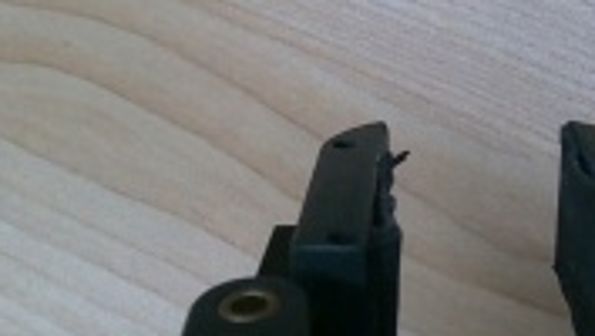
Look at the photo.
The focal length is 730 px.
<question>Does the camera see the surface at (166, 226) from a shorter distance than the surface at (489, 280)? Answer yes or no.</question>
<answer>no</answer>
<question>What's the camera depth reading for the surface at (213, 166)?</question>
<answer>roughly 15 cm</answer>
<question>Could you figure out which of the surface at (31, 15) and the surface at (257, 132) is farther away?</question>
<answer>the surface at (31, 15)</answer>
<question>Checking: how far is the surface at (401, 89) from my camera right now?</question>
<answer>roughly 14 cm</answer>
